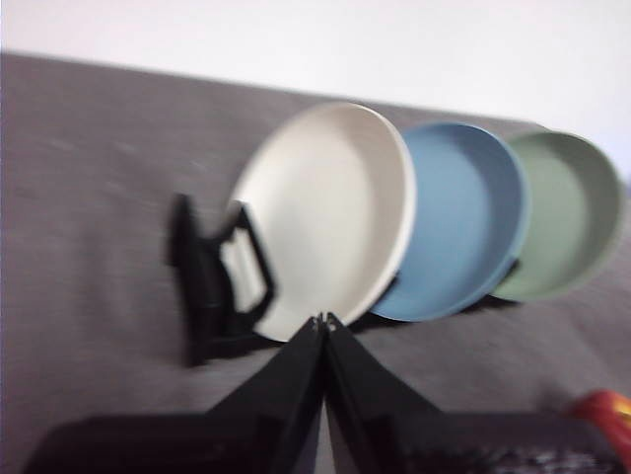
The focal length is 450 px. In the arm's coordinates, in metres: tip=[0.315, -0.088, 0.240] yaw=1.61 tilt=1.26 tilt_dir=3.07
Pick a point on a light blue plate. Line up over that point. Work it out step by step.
Light blue plate: at (474, 199)
Going straight down, the gripper lands: below the picture
Gap right in the picture ≈ 0.178 m
Gap up in the picture ≈ 0.260 m
Picture right, in the arm's axes = (cos(yaw), sin(yaw)) = (cos(1.61), sin(1.61)) = (-0.039, 0.999)
Picture up, in the arm's axes = (-sin(yaw), cos(yaw)) = (-0.999, -0.039)
Move = gap right × picture right + gap up × picture up = 0.178 × (-0.039, 0.999) + 0.260 × (-0.999, -0.039) = (-0.267, 0.168) m
Goal = tip + move = (0.315, -0.088) + (-0.267, 0.168) = (0.048, 0.080) m
Length of the move = √((-0.267)² + 0.168²) = 0.315 m
Lined up already (within 0.02 m)? 0.315 ≥ 0.02, so no
